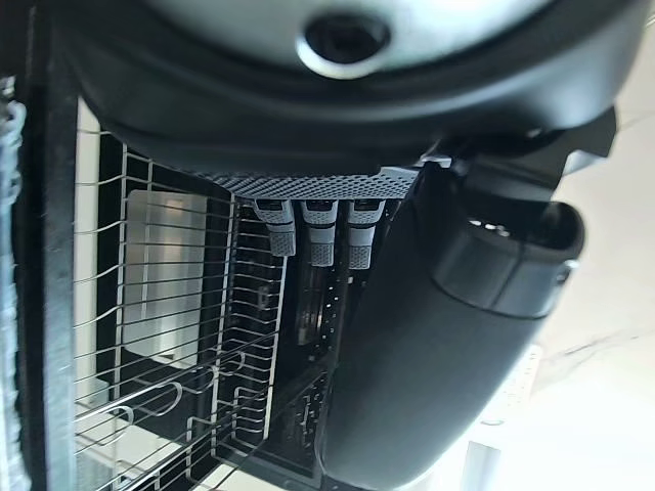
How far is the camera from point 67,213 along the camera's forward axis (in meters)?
0.152

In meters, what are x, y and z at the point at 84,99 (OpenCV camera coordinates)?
(-0.048, -0.030, 0.057)

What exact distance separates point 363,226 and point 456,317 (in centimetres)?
9.6

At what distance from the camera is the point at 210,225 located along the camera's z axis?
0.491 metres

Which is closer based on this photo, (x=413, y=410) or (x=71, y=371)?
(x=413, y=410)

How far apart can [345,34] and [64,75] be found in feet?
0.555

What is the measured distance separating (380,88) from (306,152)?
1.8cm

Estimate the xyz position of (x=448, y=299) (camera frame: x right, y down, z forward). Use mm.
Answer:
(21, 8, 61)

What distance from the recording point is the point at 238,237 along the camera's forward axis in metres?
0.483

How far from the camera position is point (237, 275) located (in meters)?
0.490

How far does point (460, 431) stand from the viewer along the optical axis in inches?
2.88

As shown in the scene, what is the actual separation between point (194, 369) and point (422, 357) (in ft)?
1.798

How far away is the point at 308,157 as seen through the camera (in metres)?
0.062

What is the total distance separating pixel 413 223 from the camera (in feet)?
0.203

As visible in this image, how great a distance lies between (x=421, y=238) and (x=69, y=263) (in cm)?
18.2

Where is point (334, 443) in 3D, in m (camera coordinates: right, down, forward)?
(-0.002, 0.052, 0.087)

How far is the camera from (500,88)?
0.154 feet

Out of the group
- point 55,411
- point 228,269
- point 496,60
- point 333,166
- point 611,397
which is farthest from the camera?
point 611,397

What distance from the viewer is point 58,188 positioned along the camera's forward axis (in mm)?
148

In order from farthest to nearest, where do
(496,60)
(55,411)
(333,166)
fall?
1. (55,411)
2. (333,166)
3. (496,60)

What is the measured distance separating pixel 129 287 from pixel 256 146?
0.596 meters

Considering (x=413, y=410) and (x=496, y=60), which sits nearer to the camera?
(x=496, y=60)

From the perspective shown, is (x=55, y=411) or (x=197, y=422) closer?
(x=55, y=411)
